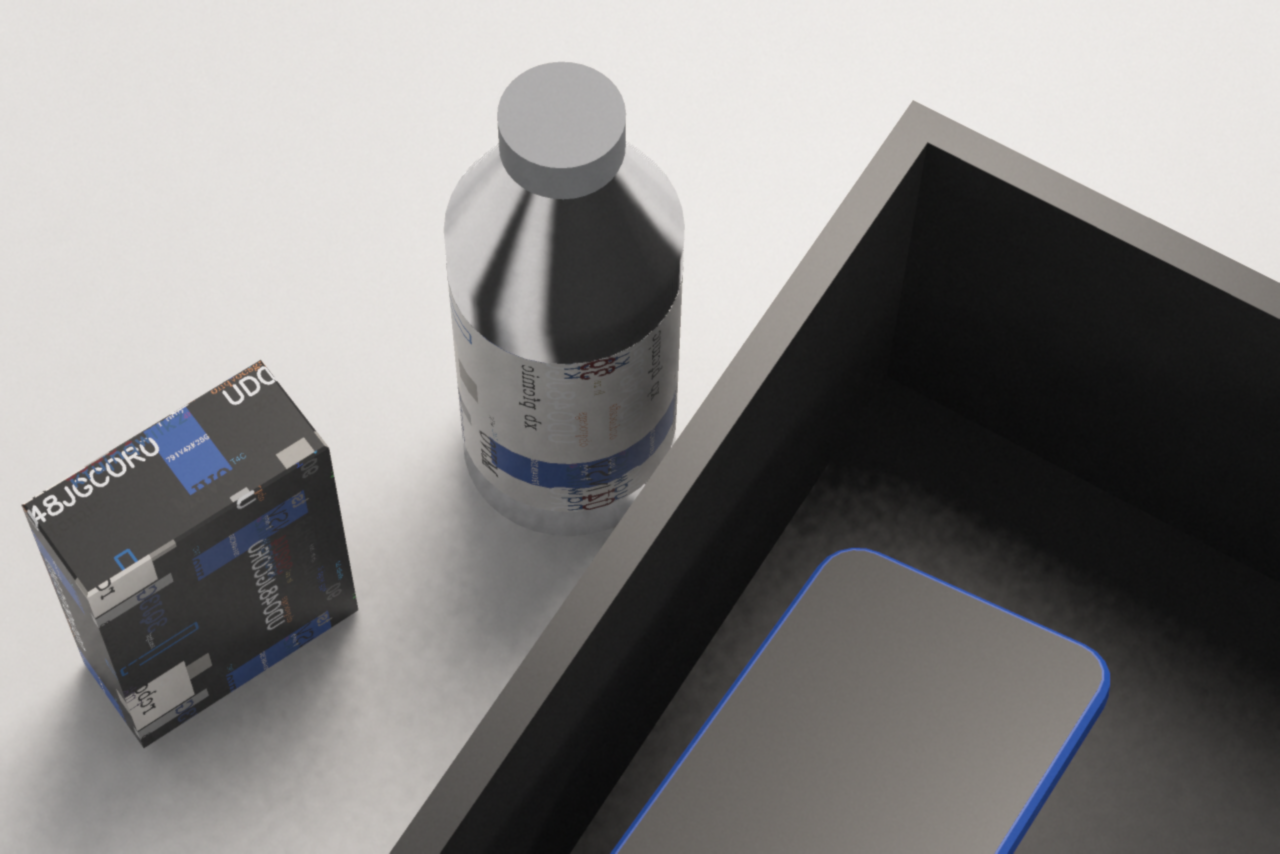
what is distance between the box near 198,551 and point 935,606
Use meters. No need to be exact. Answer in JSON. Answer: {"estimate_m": 0.18}
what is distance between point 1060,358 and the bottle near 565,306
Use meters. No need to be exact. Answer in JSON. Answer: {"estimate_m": 0.14}
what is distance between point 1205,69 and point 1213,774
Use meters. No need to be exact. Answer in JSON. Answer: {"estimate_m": 0.23}
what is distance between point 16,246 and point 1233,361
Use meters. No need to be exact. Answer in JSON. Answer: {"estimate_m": 0.35}
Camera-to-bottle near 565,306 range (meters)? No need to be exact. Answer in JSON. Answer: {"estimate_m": 0.68}
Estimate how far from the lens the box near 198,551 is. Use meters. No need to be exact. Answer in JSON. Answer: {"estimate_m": 0.69}
